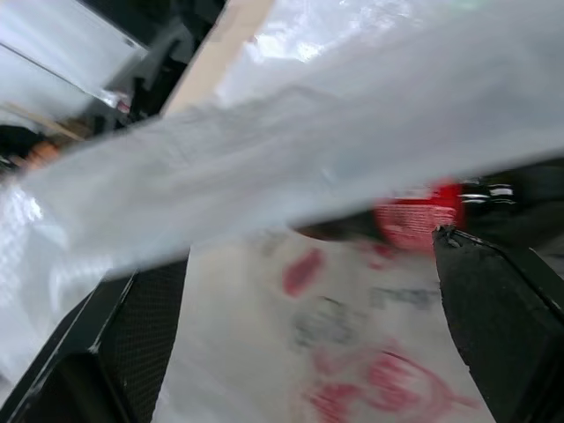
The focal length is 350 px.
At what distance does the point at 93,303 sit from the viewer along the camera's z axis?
0.06 m

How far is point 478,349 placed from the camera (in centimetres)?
7.6

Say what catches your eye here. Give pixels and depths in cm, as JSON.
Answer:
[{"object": "red-labelled bottle", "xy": [440, 217], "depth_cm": 11.7}]

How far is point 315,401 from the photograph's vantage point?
0.16 meters

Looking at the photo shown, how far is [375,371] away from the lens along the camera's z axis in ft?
0.47

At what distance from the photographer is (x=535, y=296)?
0.06 meters

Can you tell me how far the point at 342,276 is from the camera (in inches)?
6.89

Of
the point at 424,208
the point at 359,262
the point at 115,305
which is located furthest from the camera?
the point at 359,262

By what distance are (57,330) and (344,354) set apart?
12.6cm

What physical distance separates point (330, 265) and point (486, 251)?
10.9 cm

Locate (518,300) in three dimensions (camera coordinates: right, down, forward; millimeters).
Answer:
(44, 16, 62)

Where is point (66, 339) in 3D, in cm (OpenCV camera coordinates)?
(-3.6, 2.2, 5.8)

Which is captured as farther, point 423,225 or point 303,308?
point 303,308

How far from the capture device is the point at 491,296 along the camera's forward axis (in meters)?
0.07

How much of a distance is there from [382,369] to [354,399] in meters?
0.02

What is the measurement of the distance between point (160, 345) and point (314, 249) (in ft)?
0.41

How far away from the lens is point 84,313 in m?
0.06

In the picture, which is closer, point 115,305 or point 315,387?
point 115,305
